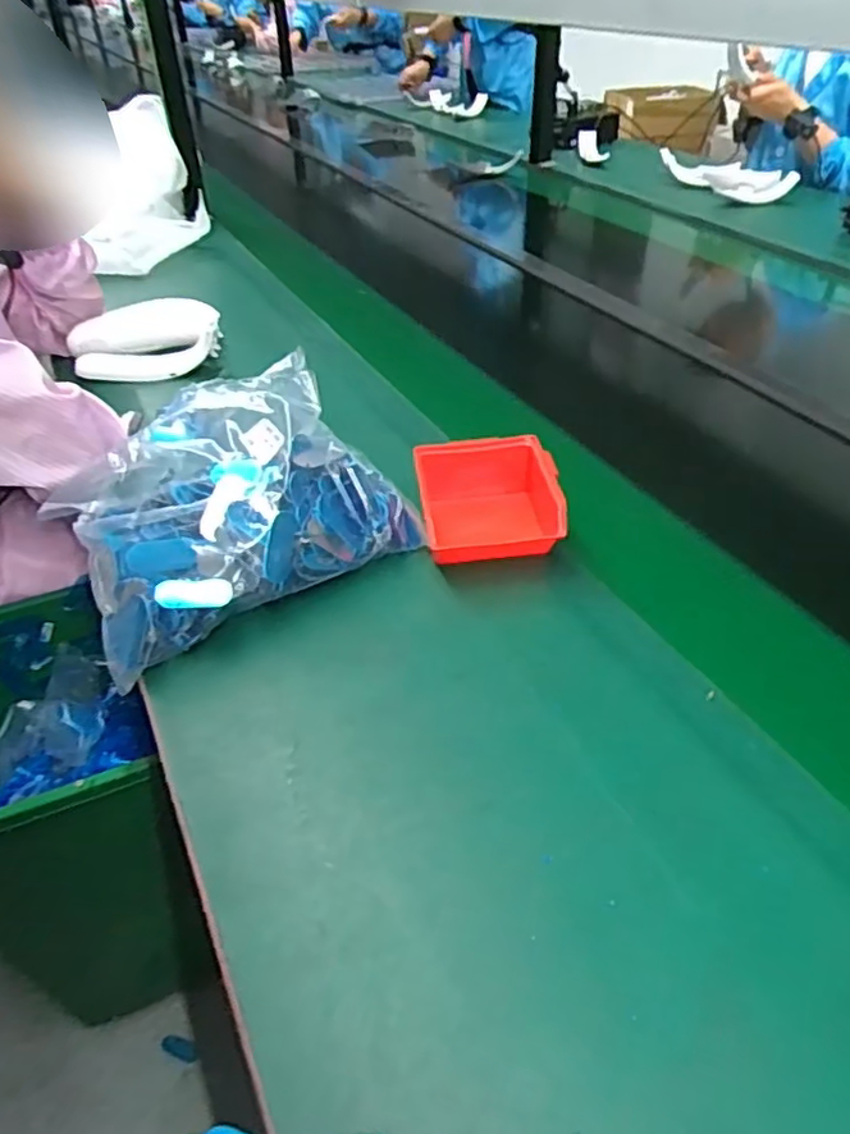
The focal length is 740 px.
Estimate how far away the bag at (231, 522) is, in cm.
66.6
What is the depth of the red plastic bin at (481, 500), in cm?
68.8
